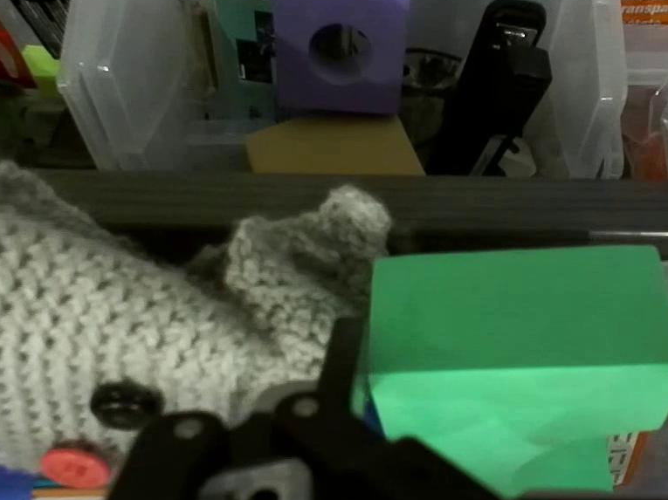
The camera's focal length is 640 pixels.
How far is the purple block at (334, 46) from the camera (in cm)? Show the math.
Real size: about 7.4 cm
Edge pixels: (275, 44), (405, 50)
Apparent size = sqrt((405 - 275)^2 + (50 - 44)^2) = 130 px
Distance = focal length * real size / apparent size = 640 * 7.4 / 130 = 36.4 cm
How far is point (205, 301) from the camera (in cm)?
15.9
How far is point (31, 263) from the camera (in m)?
0.153
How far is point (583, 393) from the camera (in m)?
0.152
